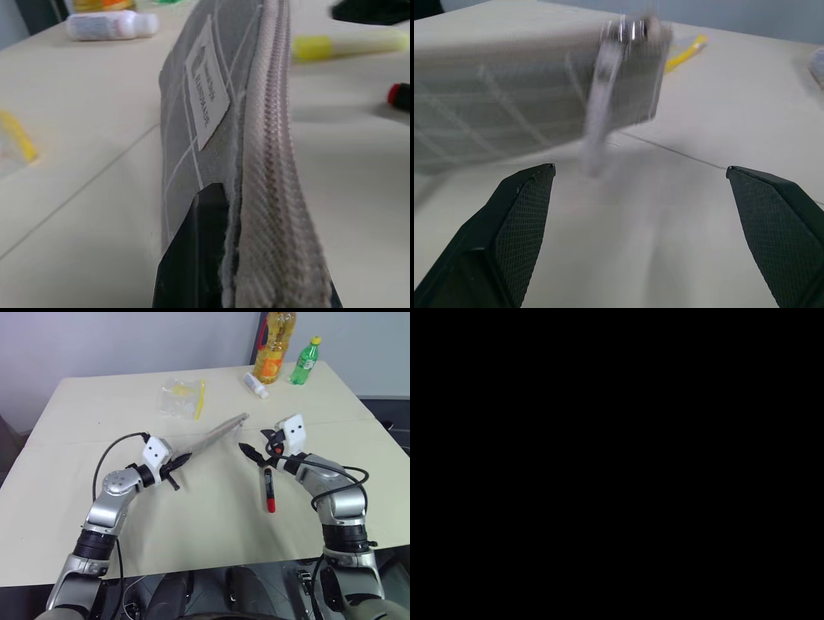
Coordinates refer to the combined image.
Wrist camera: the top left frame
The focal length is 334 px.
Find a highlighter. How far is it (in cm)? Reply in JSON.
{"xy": [351, 44], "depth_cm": 33.1}
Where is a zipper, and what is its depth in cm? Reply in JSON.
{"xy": [273, 157], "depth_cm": 6.5}
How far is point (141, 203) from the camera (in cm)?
22.3
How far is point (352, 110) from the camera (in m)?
0.26
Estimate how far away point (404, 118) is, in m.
0.24
